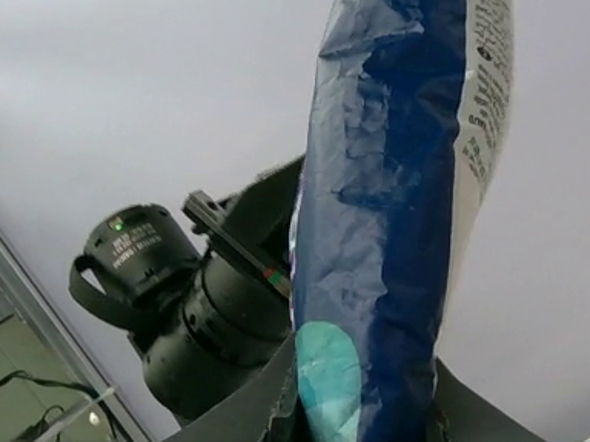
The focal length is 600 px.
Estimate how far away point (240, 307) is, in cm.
28.5
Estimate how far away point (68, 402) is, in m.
0.769
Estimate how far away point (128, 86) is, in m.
0.744
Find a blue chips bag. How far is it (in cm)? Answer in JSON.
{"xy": [415, 56], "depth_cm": 9.7}
